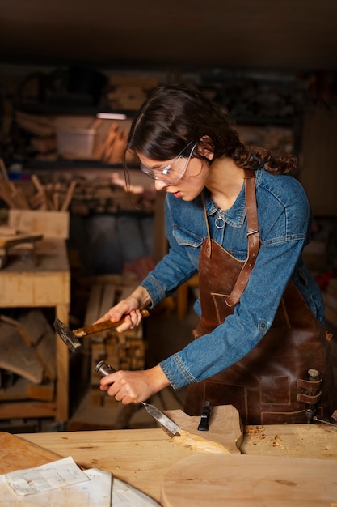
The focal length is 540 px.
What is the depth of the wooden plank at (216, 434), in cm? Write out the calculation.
Edges: (165, 414), (239, 414)
Real size across the line of sight ≈ 25.2 cm
Size in pixels = 239 − 165 = 74 px
Distance from the camera = focal length × real size / size in pixels = 540 × 25.2 / 74 = 183.9 cm
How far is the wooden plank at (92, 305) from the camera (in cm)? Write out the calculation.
Edges: (96, 284), (90, 324)
Real size across the line of sight ≈ 38.9 cm
Size in pixels = √((96 − 90)² + (324 − 284)²) = 40 px
Distance from the camera = focal length × real size / size in pixels = 540 × 38.9 / 40 = 525.1 cm
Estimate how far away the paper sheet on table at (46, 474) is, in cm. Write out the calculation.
Edges: (9, 486), (80, 468)
Real size across the line of sight ≈ 21.3 cm
Size in pixels = √((80 − 9)² + (486 − 468)²) = 73 px
Distance from the camera = focal length × real size / size in pixels = 540 × 21.3 / 73 = 157.6 cm
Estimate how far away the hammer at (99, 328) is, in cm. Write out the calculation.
Edges: (53, 324), (148, 315)
Real size across the line of sight ≈ 37.3 cm
Size in pixels = √((148 − 53)² + (324 − 315)²) = 95 px
Distance from the camera = focal length × real size / size in pixels = 540 × 37.3 / 95 = 212.0 cm
